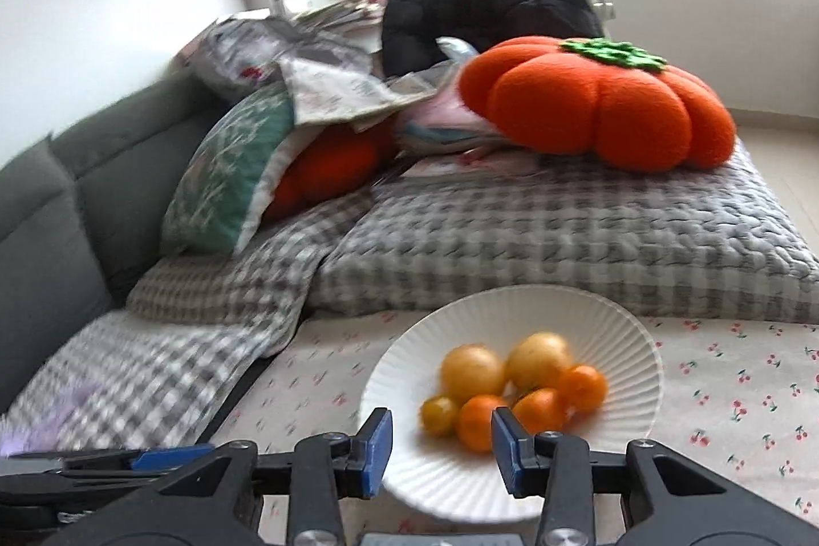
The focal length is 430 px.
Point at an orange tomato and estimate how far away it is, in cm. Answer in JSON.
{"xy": [473, 429], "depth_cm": 27.0}
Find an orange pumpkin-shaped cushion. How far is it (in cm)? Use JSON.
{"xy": [612, 99], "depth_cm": 36.9}
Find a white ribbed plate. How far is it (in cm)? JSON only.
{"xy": [450, 483], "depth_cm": 24.8}
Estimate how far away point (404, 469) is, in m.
0.26
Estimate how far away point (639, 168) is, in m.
0.40
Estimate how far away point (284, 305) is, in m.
0.47
